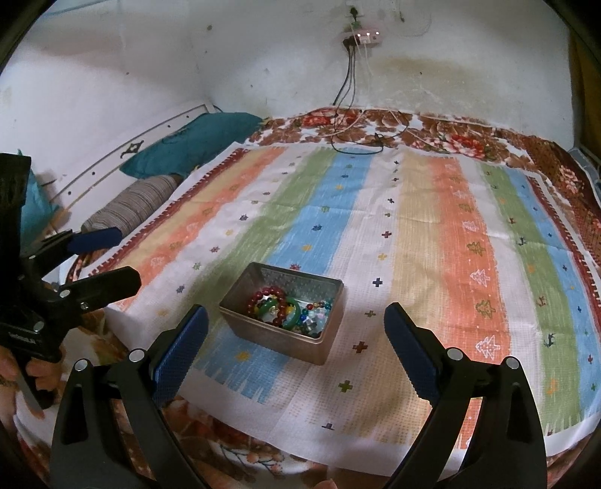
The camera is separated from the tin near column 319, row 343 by 22.7 cm.
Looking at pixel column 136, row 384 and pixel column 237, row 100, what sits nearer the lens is pixel column 136, row 384.
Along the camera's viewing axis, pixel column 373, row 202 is 49.8 cm out.
